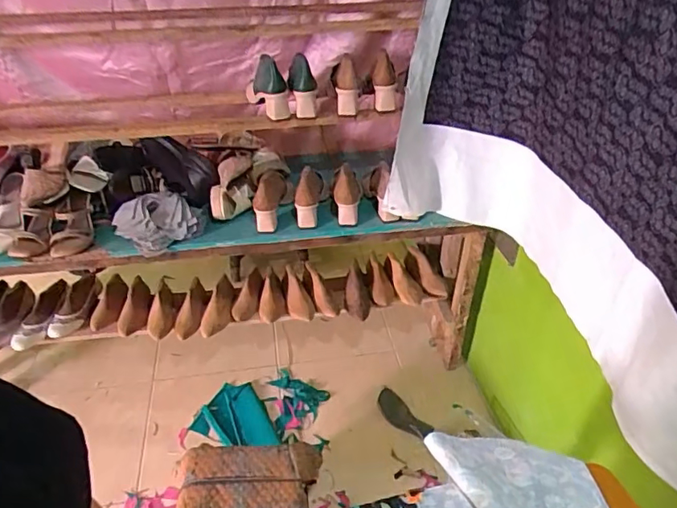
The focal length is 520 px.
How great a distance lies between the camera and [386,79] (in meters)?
1.257

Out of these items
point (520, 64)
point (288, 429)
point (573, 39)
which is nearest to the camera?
point (573, 39)

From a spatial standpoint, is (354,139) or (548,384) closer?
(548,384)

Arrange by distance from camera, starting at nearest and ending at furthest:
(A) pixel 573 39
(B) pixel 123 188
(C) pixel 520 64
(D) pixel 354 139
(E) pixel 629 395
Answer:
(E) pixel 629 395, (A) pixel 573 39, (C) pixel 520 64, (B) pixel 123 188, (D) pixel 354 139

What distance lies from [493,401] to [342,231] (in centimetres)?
76.0

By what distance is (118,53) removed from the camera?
1.425 m

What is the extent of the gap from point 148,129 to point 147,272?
62.0 cm

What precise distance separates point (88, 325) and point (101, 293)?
14.4 cm

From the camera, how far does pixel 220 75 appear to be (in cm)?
150.0

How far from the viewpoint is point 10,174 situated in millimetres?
1348

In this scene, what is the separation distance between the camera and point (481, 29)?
3.750 feet

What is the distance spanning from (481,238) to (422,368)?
0.617m

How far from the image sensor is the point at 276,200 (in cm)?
136.6

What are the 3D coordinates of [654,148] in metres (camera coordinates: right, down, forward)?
(0.496, -0.166, 0.819)

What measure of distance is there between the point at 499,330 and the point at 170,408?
107.8 cm

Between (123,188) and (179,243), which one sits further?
(123,188)

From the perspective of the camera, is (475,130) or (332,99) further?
(332,99)

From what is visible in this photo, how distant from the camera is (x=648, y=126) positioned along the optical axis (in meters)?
0.832

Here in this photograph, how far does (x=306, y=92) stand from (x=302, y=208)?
278 millimetres

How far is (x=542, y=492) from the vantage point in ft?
2.133

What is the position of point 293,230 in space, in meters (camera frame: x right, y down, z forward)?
(-0.116, -0.061, 1.329)

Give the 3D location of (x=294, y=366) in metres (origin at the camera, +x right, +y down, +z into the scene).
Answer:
(-0.150, 0.385, 1.787)

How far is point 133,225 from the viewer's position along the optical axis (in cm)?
124.1
